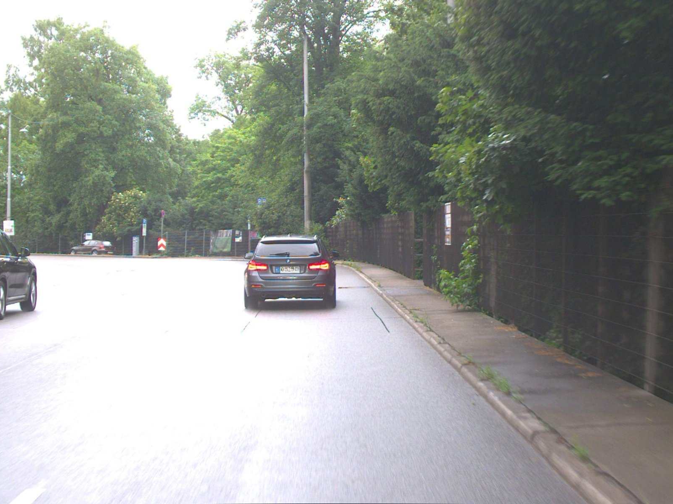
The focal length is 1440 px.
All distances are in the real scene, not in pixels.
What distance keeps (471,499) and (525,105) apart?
5735 millimetres

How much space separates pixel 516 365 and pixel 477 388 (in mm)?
1065

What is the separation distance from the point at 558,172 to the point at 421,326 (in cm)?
806

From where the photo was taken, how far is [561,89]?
12.6 metres

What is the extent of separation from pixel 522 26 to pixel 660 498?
5.40 metres

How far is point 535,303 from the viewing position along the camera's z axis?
19069mm

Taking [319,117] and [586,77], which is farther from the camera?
[319,117]

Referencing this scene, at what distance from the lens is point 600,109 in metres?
12.9

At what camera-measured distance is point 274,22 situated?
75.1m

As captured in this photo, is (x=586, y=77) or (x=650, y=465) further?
(x=586, y=77)

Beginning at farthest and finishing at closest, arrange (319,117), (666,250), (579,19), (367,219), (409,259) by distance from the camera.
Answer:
(319,117) → (367,219) → (409,259) → (666,250) → (579,19)

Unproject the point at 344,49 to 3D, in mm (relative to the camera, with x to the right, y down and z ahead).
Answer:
(432, -11022, 78705)

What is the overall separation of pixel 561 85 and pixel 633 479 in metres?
5.48

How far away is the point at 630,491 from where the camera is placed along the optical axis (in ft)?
25.8

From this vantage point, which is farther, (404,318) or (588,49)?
(404,318)

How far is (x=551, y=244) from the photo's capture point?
1767 cm

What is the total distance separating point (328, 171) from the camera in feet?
257

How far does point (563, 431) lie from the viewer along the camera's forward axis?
10.1 meters

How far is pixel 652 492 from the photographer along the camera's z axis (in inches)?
303

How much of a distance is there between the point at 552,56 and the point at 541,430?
3421 mm

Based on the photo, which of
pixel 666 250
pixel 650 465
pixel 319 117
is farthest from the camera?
pixel 319 117

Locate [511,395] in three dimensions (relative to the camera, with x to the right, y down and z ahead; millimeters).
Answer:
(1501, 1220, 12363)

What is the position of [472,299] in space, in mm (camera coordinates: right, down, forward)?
(2294, 796, 24385)
